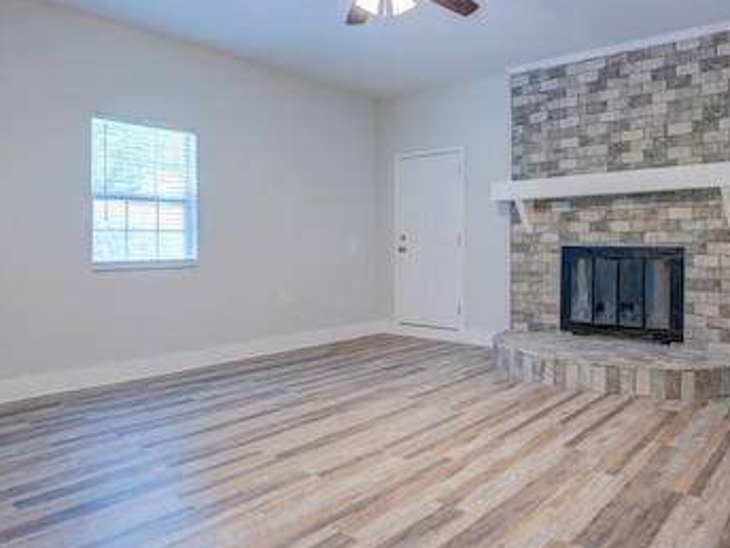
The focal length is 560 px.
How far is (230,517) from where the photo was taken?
2.31 metres

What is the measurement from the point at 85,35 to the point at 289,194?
211cm

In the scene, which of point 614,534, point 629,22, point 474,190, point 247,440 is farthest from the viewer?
point 474,190

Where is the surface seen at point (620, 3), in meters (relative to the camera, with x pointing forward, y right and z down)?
(3.58, 1.79, -1.89)

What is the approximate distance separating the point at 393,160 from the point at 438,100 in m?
0.87

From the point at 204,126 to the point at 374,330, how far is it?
287cm

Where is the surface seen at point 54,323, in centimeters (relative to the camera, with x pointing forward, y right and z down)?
(431, -215, 33)

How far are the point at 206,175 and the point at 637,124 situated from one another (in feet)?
12.2

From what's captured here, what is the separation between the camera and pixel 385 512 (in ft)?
7.39

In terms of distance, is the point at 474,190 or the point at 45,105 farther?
the point at 474,190

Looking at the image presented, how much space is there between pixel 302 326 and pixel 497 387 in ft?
7.95

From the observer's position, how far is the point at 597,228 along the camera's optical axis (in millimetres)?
4643

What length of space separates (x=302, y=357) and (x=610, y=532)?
11.6 ft

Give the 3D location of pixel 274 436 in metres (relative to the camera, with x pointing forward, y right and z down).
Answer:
(3.18, -0.46, 0.87)

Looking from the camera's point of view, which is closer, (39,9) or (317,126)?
(39,9)

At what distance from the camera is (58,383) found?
4.31m

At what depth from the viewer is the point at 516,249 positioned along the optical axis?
5213mm

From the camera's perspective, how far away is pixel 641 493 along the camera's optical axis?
7.45 ft

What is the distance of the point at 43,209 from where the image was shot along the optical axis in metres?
4.22

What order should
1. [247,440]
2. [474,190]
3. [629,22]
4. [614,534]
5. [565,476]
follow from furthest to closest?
[474,190] → [629,22] → [247,440] → [565,476] → [614,534]

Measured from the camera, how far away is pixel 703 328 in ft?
13.3

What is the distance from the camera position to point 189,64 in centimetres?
488

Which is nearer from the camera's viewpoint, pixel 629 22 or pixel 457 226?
pixel 629 22
